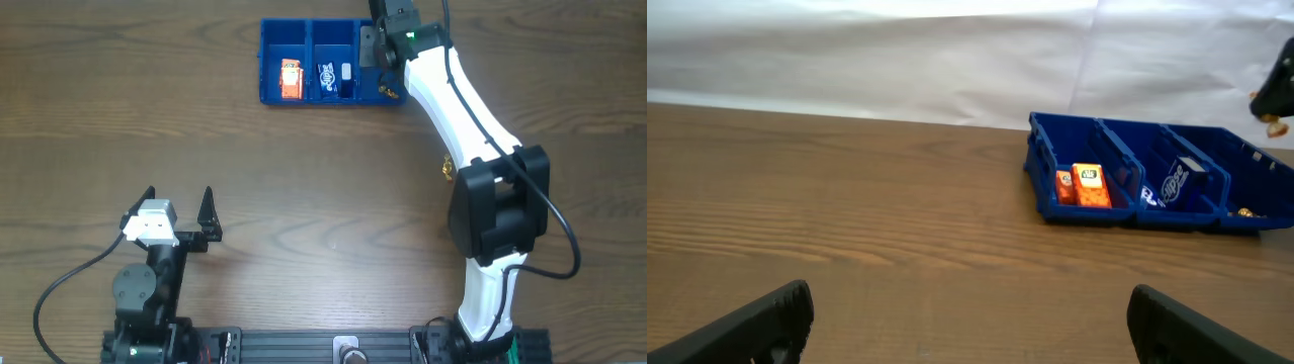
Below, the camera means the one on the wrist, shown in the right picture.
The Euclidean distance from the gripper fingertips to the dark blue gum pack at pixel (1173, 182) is 0.411 metres.
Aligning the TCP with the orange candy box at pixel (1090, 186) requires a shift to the right.
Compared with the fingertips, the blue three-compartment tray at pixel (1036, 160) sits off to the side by 0.074 metres right.
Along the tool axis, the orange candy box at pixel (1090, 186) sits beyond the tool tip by 0.281 metres.
